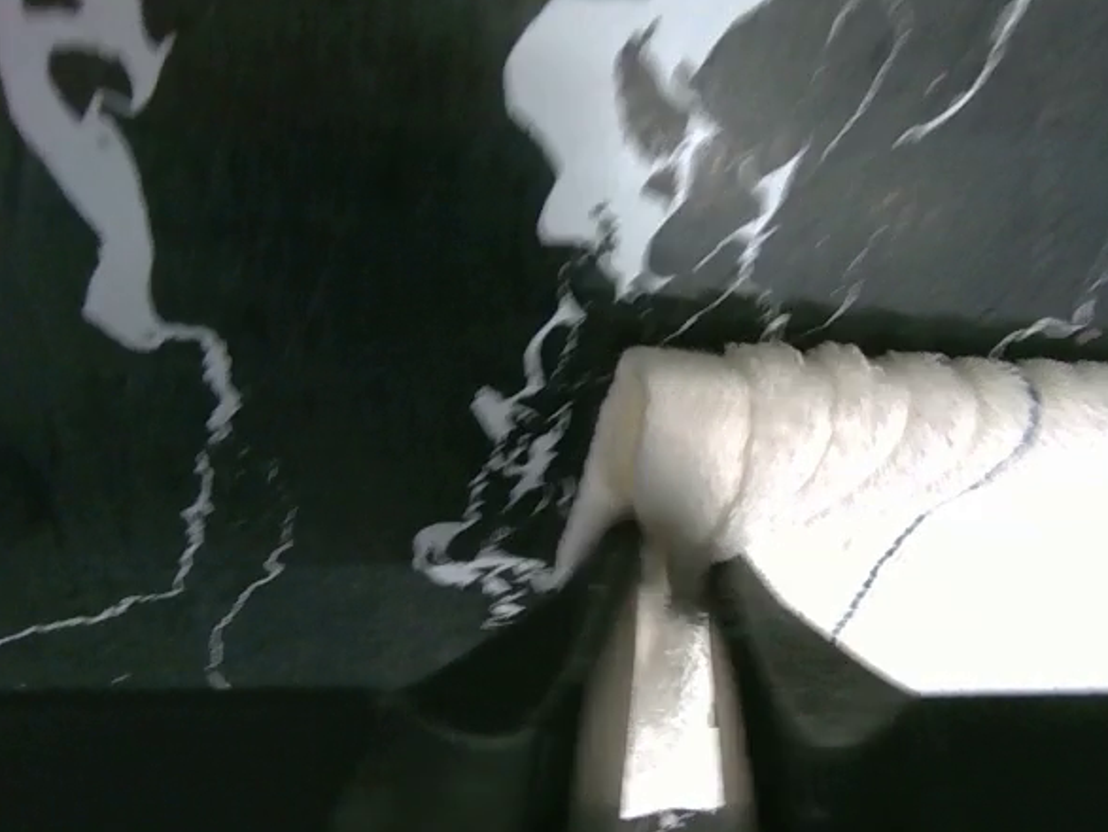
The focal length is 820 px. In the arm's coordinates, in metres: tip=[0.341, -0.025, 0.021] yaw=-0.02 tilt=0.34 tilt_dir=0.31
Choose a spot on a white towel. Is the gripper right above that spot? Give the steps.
White towel: at (1042, 524)
Going straight down, the gripper lands at: (668, 540)
Gap right in the picture ~ 0.077 m
Gap up in the picture ~ -0.012 m
Picture right, in the arm's axes = (cos(yaw), sin(yaw)) = (cos(-0.02), sin(-0.02)) = (1.000, -0.020)
Picture up, in the arm's axes = (-sin(yaw), cos(yaw)) = (0.020, 1.000)
Move = gap right * picture right + gap up * picture up = 0.077 * (1.000, -0.020) + (-0.012) * (0.020, 1.000) = (0.077, -0.014) m
New position = tip + move = (0.341, -0.025) + (0.077, -0.014) = (0.418, -0.039) m
Length of the move = sqrt(0.077**2 + (-0.014)**2) = 0.078 m
Lined up (within 0.02 m)? 0.078 >= 0.02, so no
